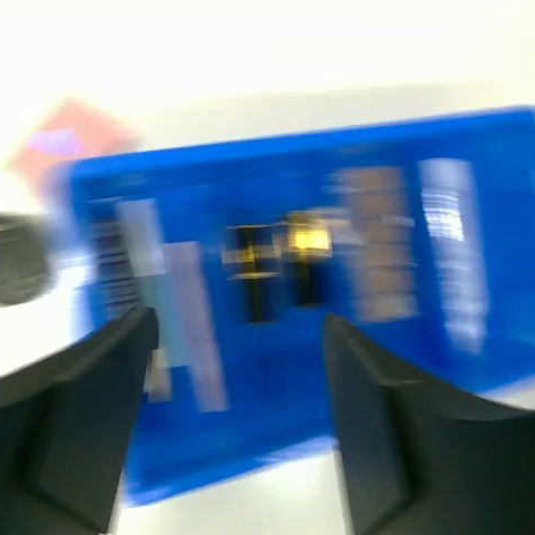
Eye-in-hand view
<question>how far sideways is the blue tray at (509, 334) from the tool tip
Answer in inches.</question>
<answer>right by 9.2 inches</answer>
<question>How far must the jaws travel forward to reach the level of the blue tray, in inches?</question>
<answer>4.8 inches</answer>
